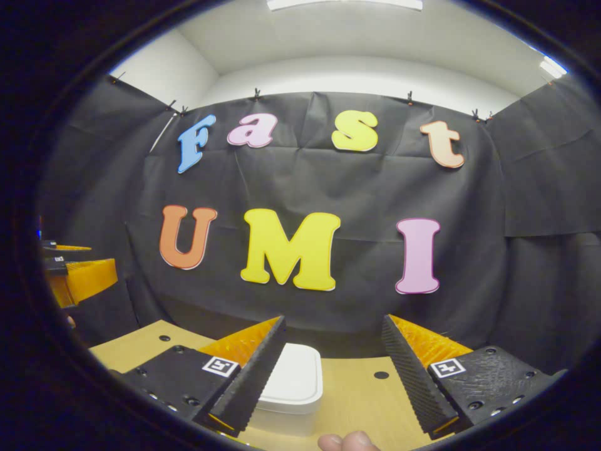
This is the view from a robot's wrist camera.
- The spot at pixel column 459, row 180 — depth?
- 0.583 meters.
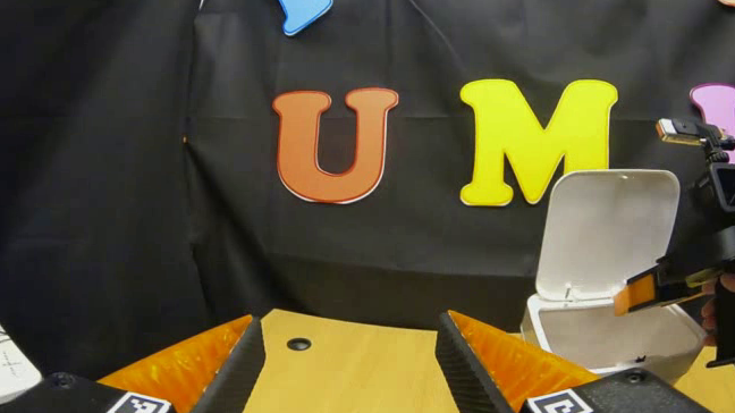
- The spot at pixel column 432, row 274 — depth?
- 0.789 meters.
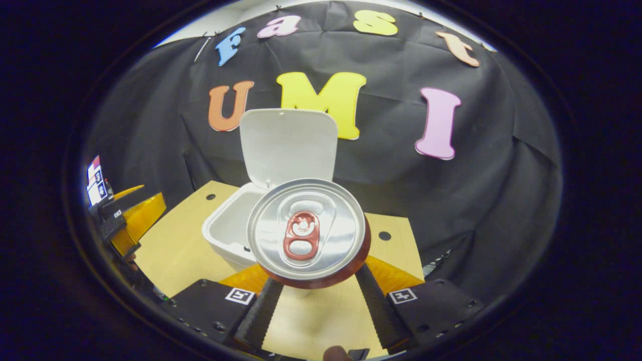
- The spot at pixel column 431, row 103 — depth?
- 0.383 meters.
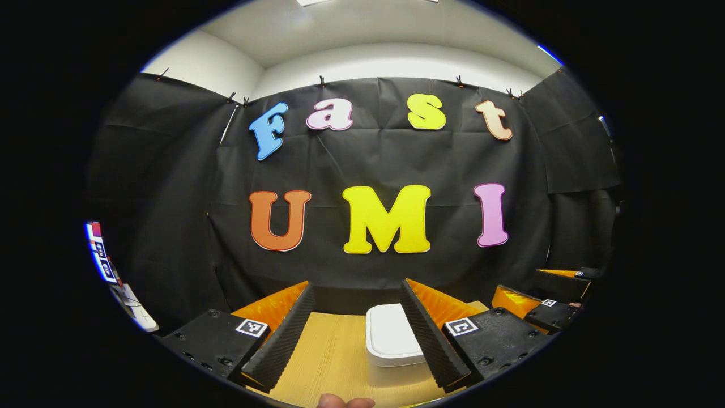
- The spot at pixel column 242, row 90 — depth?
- 0.750 meters.
